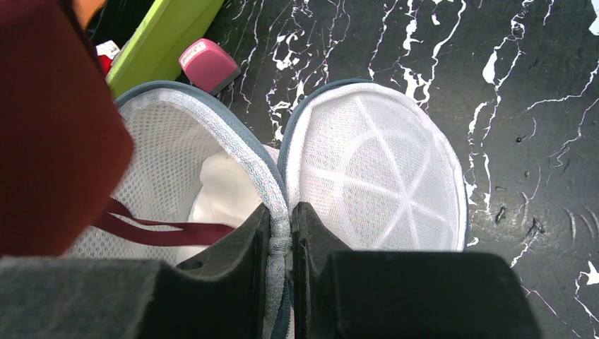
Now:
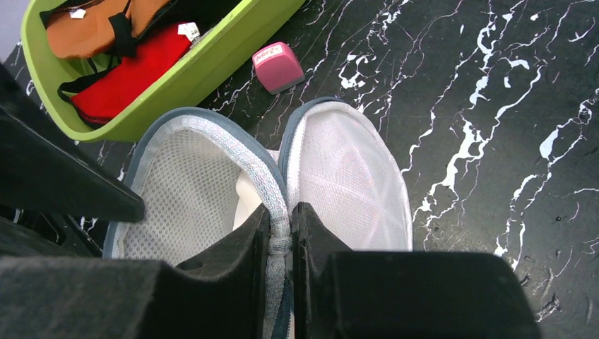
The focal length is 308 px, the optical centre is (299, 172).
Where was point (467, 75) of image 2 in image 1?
[396, 24]
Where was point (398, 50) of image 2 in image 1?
[323, 19]
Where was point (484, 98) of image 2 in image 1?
[417, 41]
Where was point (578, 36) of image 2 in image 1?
out of view
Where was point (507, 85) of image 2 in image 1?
[436, 22]
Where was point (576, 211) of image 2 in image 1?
[534, 127]
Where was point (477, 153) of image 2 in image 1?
[423, 97]
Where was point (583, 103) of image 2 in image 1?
[514, 19]
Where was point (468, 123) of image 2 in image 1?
[407, 69]
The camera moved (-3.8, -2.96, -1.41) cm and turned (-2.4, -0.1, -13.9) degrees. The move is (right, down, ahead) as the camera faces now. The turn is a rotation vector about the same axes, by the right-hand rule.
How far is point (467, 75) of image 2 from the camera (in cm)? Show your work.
In image 1: (396, 24)
Lens distortion: small
Without the rotation = (396, 24) rotated by (2.4, 0.1, 13.9) degrees = (433, 36)
Disparity in y = 36 - 75 = -39 px
Pixels from centre = 36 - 172 = -136 px
Depth = (focal length * move down - pixels from centre * move ahead) / disparity = (308 * (-2.96) - (-136) * (-1.41)) / (-39) = (-911.68 - 191.76) / (-39) = -1103.44 / (-39) = 28.3 cm
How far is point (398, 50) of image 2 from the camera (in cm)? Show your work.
In image 1: (323, 19)
Lens distortion: small
Without the rotation = (323, 19) rotated by (2.4, 0.1, 13.9) degrees = (362, 13)
Disparity in y = 13 - 50 = -37 px
Pixels from centre = 13 - 172 = -159 px
Depth = (focal length * move down - pixels from centre * move ahead) / disparity = (308 * (-2.96) - (-159) * (-1.41)) / (-37) = (-911.68 - 224.19) / (-37) = -1135.87 / (-37) = 30.7 cm
